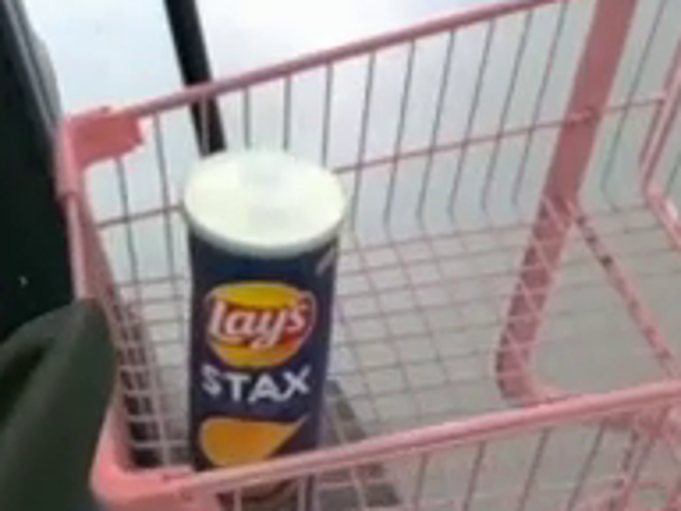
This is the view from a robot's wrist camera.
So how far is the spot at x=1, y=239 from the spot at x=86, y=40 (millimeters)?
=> 1455 mm
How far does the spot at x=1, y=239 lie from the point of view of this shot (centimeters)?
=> 85.3 cm
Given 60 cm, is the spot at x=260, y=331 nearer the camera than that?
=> yes
